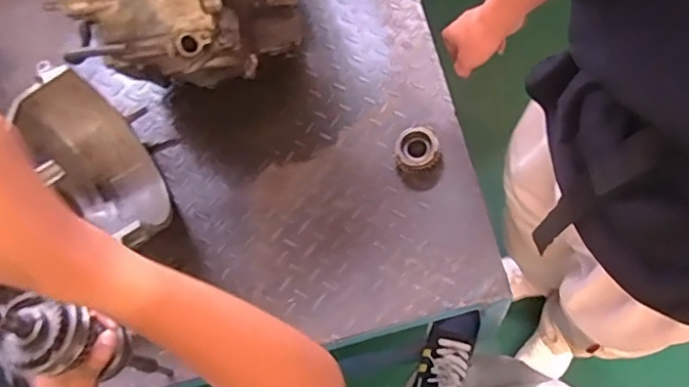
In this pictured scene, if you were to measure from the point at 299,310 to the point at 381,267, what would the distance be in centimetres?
12.3

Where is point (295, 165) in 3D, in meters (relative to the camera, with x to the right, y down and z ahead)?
(-0.068, -0.040, 0.905)

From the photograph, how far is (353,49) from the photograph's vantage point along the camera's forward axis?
3.158 feet

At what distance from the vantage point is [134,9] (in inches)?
29.39

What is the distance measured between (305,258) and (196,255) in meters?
0.16

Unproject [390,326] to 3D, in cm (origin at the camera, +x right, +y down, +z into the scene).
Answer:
(6.2, 17.6, 78.4)

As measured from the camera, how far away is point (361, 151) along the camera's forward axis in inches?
35.39

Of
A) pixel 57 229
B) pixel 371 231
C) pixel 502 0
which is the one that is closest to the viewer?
pixel 57 229

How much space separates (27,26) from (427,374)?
0.88 meters

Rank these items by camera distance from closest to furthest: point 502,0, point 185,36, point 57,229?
1. point 57,229
2. point 502,0
3. point 185,36

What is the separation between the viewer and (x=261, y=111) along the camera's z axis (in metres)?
0.96

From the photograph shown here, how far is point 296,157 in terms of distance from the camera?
90.8cm

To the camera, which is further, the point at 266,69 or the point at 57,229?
the point at 266,69

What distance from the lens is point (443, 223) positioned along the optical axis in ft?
2.71

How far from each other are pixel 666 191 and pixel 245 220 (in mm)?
588

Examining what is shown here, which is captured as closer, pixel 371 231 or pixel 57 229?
pixel 57 229

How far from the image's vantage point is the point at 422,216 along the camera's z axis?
83.4cm

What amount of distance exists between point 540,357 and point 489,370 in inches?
14.24

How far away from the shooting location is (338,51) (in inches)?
38.12

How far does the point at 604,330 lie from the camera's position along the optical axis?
721mm

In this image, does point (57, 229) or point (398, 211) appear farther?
point (398, 211)

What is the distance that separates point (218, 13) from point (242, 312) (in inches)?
15.61

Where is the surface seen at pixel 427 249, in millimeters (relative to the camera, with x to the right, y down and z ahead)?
(115, 77, 814)
